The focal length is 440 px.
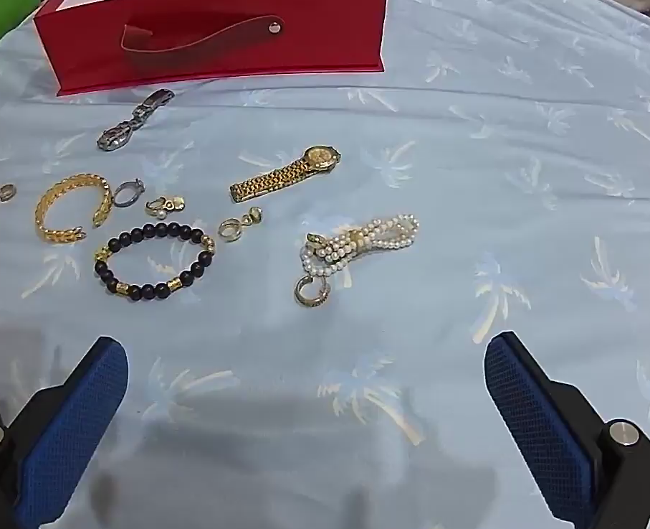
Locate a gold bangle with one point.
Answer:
(74, 208)

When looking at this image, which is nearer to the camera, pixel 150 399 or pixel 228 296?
pixel 150 399

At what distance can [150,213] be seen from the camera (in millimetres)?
271

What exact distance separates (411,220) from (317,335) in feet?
0.316

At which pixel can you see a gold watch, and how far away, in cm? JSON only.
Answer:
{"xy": [287, 174], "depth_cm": 29.2}

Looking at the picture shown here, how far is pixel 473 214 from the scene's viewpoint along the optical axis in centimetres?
27.6

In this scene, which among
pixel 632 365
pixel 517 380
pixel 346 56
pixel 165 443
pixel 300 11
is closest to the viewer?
pixel 517 380

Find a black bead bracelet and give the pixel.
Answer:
(155, 258)

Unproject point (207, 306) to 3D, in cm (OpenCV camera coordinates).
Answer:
(-6.3, 2.3, 23.4)

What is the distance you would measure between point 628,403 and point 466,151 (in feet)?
0.689

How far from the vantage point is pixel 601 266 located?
251 mm

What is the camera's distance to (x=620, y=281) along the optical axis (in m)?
0.243

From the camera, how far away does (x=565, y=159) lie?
31.3 cm

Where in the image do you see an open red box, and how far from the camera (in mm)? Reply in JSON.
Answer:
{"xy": [219, 38], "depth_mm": 322}

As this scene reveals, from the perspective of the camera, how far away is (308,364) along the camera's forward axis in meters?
0.215

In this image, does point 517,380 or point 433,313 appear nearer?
point 517,380

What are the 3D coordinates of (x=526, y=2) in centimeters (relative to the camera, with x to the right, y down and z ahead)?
(27.6, -34.1, 47.5)

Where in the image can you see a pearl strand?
(355,247)

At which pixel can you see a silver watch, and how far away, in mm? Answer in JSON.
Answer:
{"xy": [133, 122], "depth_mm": 328}

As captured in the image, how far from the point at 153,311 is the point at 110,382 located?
0.455 feet

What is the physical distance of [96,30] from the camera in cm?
31.7

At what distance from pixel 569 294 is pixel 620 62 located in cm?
40.5

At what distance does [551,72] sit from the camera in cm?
39.9
